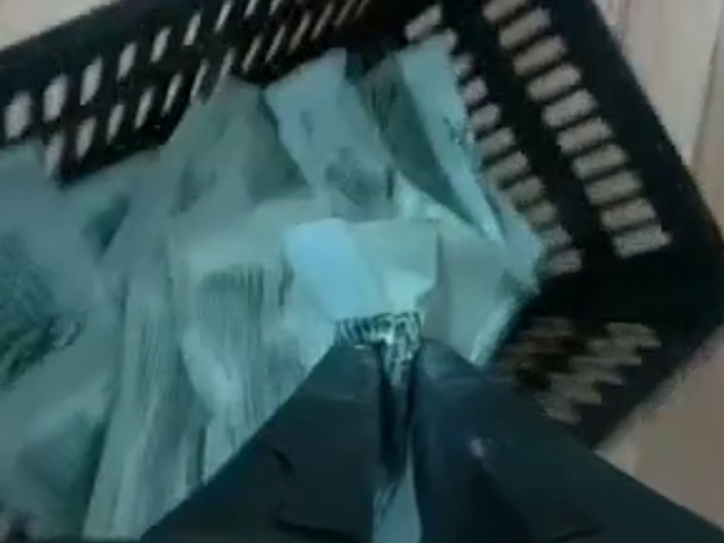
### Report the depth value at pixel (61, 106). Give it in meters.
0.134 meters.

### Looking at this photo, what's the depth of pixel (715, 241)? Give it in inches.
7.0 inches.

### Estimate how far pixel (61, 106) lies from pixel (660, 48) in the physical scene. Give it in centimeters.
19.4 centimeters.

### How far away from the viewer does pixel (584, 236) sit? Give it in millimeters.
197 millimeters.

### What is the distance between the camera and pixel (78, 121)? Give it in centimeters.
14.0 centimeters.

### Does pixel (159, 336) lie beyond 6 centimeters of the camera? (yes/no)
Yes.

